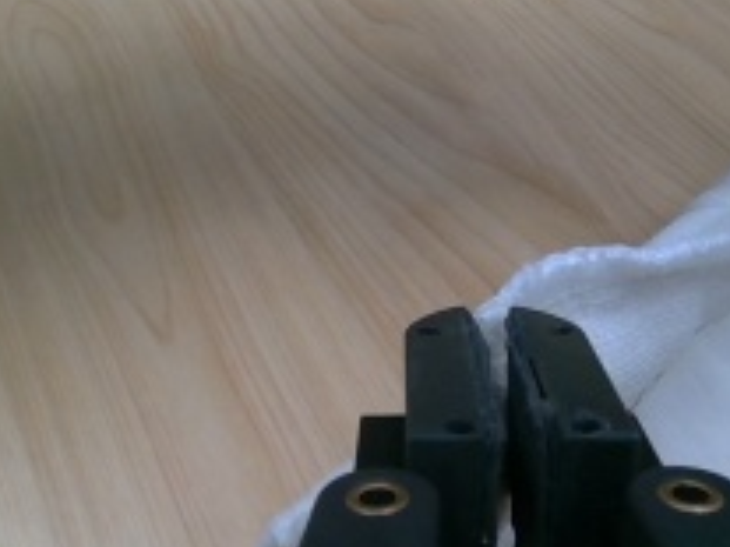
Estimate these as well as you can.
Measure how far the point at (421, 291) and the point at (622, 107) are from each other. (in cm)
Around 11.7 centimetres.
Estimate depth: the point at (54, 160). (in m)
0.261 metres from the camera.
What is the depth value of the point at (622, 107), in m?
The point at (622, 107) sits about 0.283 metres away.
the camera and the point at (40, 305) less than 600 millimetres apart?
yes
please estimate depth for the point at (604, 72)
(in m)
Maybe 0.295 metres.
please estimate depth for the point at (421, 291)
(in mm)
Somewhere near 229 millimetres.
